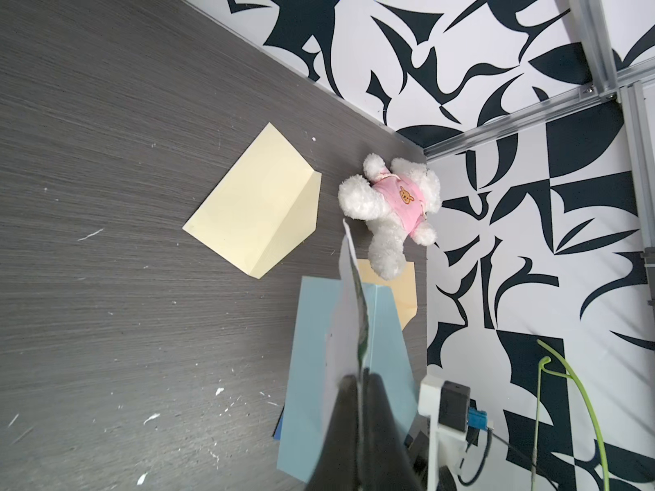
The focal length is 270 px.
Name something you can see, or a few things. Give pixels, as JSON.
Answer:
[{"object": "paper", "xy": [345, 323]}]

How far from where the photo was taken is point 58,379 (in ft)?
1.033

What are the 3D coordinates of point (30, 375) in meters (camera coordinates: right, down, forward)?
(-0.285, 0.118, 0.304)

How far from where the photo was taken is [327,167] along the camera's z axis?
553mm

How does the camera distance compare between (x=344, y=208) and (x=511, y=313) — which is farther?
(x=511, y=313)

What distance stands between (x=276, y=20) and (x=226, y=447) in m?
0.612

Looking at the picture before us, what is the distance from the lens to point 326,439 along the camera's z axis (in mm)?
68

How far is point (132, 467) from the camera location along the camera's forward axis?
0.345 metres

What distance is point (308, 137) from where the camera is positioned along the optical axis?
0.532 m

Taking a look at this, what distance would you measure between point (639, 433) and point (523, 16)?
70.5 cm

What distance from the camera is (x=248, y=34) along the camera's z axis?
47.8 cm

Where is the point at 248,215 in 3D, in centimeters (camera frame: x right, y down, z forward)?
(-12.1, -4.5, 44.3)

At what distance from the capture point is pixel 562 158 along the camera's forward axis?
0.564m

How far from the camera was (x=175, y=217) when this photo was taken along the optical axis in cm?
38.6

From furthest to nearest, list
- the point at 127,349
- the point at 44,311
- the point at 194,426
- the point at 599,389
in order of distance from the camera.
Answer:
the point at 599,389, the point at 194,426, the point at 127,349, the point at 44,311

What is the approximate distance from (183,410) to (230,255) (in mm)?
193

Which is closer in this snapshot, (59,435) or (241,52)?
(59,435)

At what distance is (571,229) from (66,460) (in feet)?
2.801
